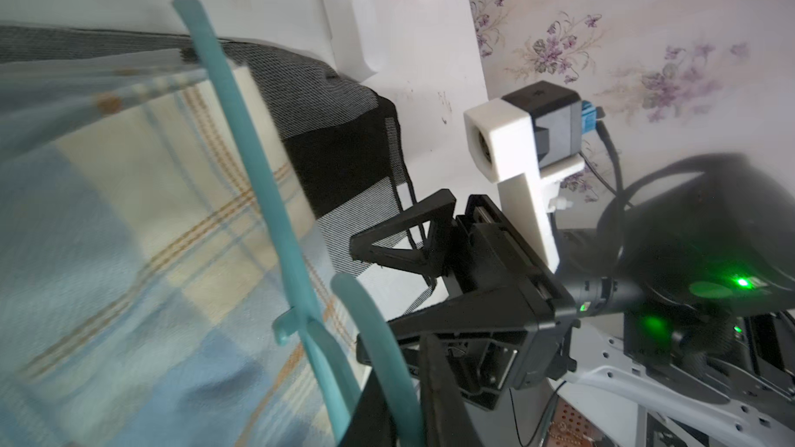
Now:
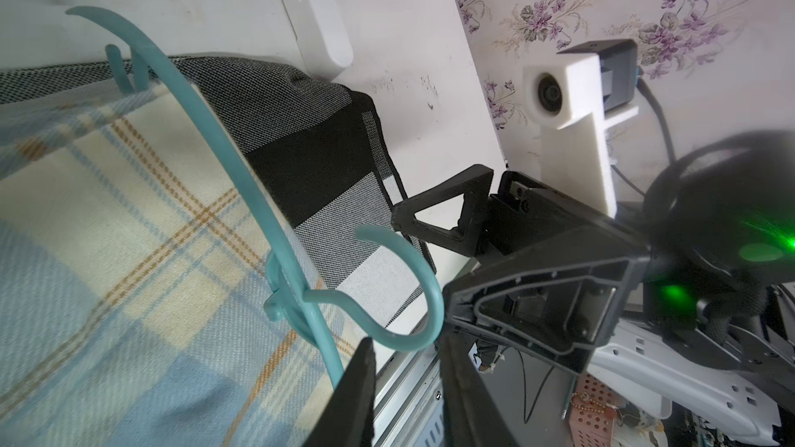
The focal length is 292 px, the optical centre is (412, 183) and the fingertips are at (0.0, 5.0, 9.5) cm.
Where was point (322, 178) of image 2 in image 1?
[344, 176]
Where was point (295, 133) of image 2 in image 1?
[323, 128]
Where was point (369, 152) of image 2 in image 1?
[387, 158]
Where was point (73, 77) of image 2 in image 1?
[122, 43]
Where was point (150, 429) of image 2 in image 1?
[177, 404]
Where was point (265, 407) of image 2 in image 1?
[287, 399]
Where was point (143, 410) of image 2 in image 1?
[172, 382]
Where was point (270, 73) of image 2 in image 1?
[307, 67]
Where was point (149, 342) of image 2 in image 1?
[186, 313]
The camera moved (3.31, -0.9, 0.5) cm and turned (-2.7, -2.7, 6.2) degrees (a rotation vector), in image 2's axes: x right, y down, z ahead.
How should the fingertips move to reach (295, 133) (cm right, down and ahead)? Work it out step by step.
Match in image 1: (323, 128)
Lens distortion: small
Without the rotation = (323, 128) rotated by (2.7, 2.7, -6.2) degrees = (331, 124)
Parallax in x = 331 - 295 = 36 px
Pixels from centre = 331 - 412 = -81 px
Depth = (focal length * move right - pixels from centre * move ahead) / parallax = (292 * 3.31 - (-81) * 0.5) / 36 = (966.52 - (-40.5)) / 36 = 1007.02 / 36 = 28.0 cm
Right of the camera: about -11.3 cm
Down from the camera: about -4.5 cm
Offset = (right, down, depth) - fingertips = (-11.3, -4.5, 28.0) - (0.0, 5.0, 9.5) = (-11.3, -9.5, 18.5) cm
Is that point where the fingertips would close? no
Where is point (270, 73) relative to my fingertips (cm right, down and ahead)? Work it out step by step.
Match in image 1: (307, 67)
Lens distortion: small
Without the rotation = (307, 67) rotated by (2.7, 2.7, -6.2) degrees = (308, 64)
Parallax in x = 308 - 270 = 38 px
Pixels from centre = 308 - 412 = -104 px
Depth = (focal length * move right - pixels from centre * move ahead) / parallax = (292 * 3.31 - (-104) * 0.5) / 38 = (966.52 - (-52)) / 38 = 1018.52 / 38 = 26.8 cm
Right of the camera: about -13.0 cm
Down from the camera: about -9.4 cm
Offset = (right, down, depth) - fingertips = (-13.0, -9.4, 26.8) - (0.0, 5.0, 9.5) = (-13.0, -14.4, 17.3) cm
Is that point where the fingertips would close? no
